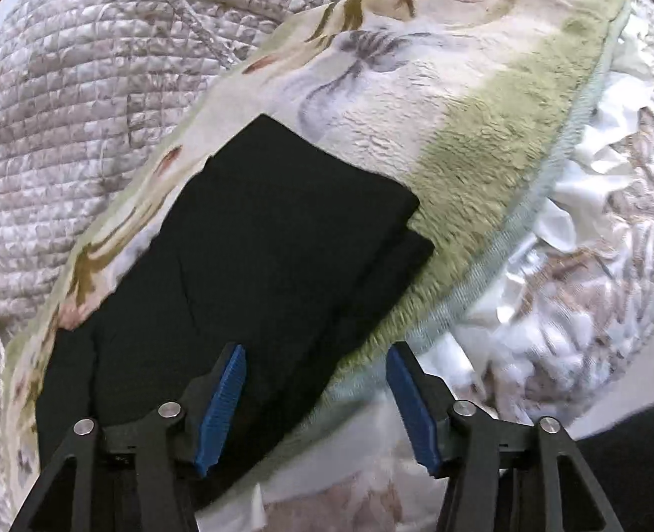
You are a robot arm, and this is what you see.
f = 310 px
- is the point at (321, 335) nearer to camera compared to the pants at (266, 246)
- yep
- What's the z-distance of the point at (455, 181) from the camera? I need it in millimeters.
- 127 millimeters
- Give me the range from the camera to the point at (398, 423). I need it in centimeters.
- 11.3 centimeters
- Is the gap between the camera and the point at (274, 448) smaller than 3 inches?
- nope
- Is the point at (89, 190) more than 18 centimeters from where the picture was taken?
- yep
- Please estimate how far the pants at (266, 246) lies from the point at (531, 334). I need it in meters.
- 0.127 meters
